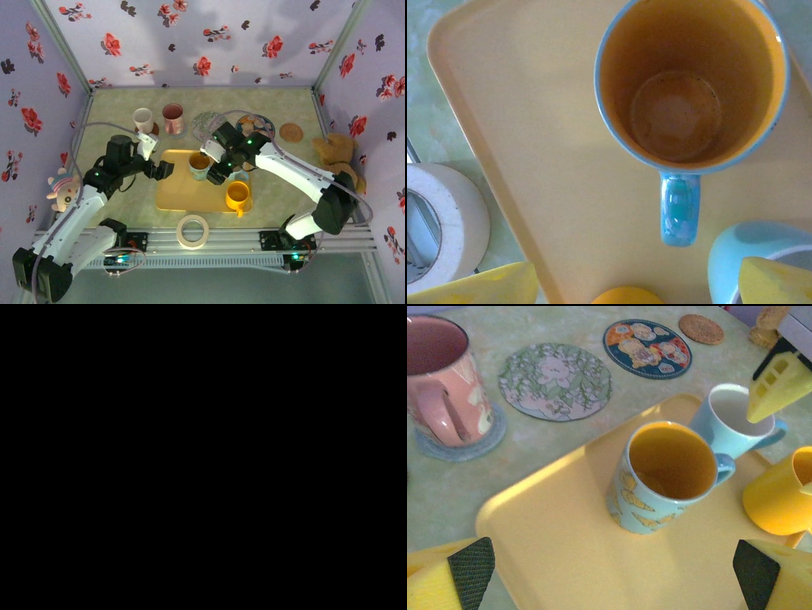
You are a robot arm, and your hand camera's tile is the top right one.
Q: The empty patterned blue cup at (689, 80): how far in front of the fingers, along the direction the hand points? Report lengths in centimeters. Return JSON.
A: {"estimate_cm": 16.1}
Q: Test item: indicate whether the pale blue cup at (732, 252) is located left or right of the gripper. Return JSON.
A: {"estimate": "right"}
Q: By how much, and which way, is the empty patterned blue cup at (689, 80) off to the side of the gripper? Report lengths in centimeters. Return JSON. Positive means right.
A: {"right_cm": 4.5}
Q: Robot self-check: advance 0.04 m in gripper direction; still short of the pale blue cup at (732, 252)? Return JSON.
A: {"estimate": true}
